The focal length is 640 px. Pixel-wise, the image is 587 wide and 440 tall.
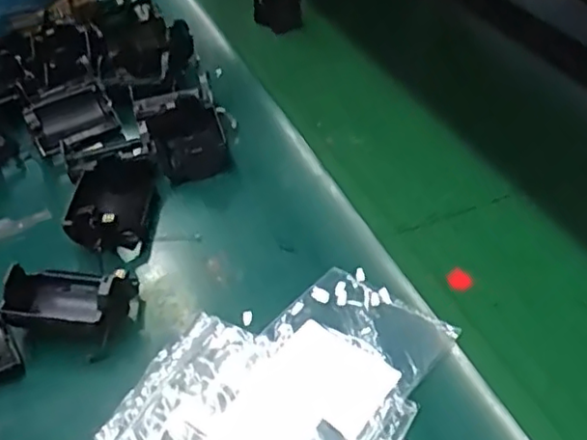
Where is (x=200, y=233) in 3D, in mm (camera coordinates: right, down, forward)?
(-68, 10, 477)

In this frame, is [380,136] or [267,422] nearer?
[267,422]

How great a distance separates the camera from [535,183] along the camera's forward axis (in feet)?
2.197

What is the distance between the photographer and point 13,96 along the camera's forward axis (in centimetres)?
61.0

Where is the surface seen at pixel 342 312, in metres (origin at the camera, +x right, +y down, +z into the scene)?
(0.031, 0.058, 0.405)

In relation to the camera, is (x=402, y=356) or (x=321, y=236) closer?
(x=402, y=356)

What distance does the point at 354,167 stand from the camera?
543 millimetres

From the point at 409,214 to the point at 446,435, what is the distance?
0.636 ft

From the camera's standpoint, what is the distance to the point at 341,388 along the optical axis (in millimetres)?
362

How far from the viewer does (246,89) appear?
63.7cm

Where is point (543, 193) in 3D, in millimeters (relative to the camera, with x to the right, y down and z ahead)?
(261, -28, 663)

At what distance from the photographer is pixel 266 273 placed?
17.51 inches

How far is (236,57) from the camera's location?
0.683 metres

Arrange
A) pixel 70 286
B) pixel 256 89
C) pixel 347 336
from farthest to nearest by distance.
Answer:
pixel 256 89
pixel 70 286
pixel 347 336

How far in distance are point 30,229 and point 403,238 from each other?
0.936 ft

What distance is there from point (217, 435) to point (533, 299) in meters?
0.220

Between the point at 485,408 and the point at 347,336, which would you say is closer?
the point at 485,408

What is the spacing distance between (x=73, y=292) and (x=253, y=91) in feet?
0.922

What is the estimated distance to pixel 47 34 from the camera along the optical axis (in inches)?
28.48

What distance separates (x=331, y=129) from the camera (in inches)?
23.94

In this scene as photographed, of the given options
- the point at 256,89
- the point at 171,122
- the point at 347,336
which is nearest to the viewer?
the point at 347,336

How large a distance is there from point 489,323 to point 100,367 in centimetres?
24.8

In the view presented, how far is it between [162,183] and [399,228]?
19.5cm
